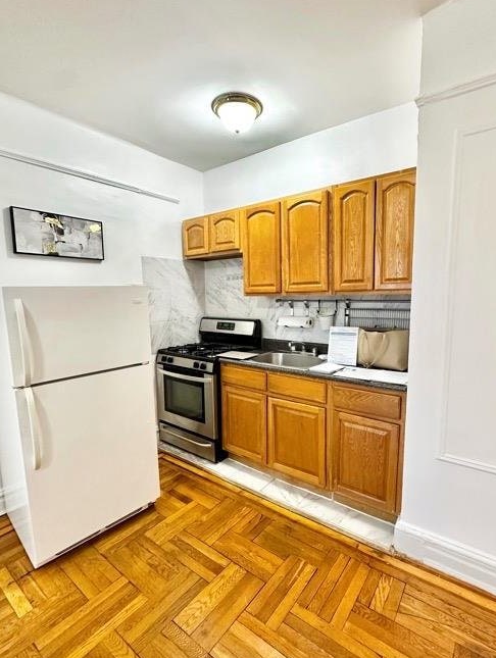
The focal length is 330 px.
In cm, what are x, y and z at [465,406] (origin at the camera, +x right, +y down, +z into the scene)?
(102, 37, 149)

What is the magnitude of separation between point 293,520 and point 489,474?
1.12 metres

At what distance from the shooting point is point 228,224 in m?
2.85

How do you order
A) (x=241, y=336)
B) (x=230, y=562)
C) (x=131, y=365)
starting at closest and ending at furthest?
1. (x=230, y=562)
2. (x=131, y=365)
3. (x=241, y=336)

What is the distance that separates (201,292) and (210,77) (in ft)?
6.35

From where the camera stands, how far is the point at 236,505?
217 cm

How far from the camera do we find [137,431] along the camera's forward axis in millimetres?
2069

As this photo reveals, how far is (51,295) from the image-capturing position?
1.70 metres

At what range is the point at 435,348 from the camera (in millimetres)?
1552

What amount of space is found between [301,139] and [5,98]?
202 centimetres

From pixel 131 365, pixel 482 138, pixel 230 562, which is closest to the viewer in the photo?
pixel 482 138

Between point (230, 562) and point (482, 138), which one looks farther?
point (230, 562)

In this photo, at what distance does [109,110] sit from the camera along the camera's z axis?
2.31 meters

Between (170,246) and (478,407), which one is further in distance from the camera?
(170,246)

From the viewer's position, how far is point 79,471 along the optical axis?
1833mm

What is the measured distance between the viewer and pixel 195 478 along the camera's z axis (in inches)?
98.8

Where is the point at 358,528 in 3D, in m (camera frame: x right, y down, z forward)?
(0.66, 1.19, 1.91)

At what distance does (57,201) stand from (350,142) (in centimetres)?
216

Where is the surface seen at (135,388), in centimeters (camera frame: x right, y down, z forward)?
(-68, 36, 205)

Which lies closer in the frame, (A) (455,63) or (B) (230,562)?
(A) (455,63)

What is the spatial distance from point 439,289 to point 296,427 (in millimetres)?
1275

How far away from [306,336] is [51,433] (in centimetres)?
192

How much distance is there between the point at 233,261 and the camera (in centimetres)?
326
